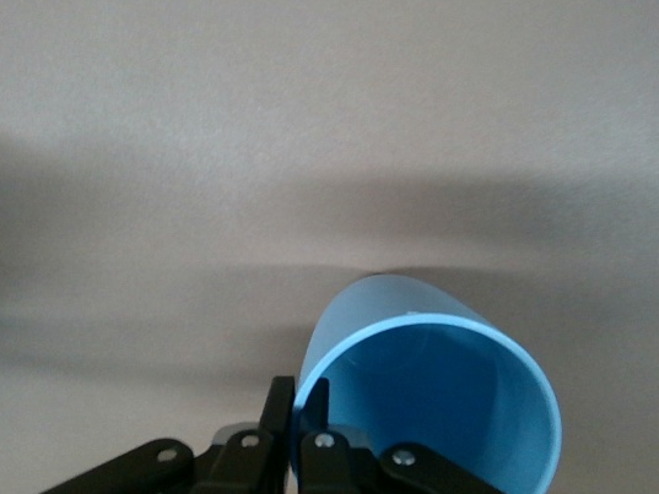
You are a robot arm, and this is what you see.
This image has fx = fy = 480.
The spot at pixel [142, 389] is how far from the camera?
=> It's about 25.1 centimeters away.
Tell me the distance from the viewpoint to the cup at [436, 391].
=> Around 21.5 centimeters.
Quick check: how far is the spot at pixel [152, 163] from the cup at [436, 391]?
=> Close to 17.3 centimeters.
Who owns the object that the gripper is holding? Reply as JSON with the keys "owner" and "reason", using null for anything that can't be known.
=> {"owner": null, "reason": "The photo doesn't show who owns it."}
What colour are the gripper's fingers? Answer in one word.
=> Black
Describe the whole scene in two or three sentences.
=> A black gripper at the bottom of the view has one of its fingers inside the rim of a light blue cup and the other outside it. The cup's open end is turned towards the camera. Behind it is a plain, pale greyish surface with soft shadows across it.
Determine the distance from the spot at pixel [655, 258] to the spot at pixel [155, 234].
=> It comes to 24.8 centimeters.
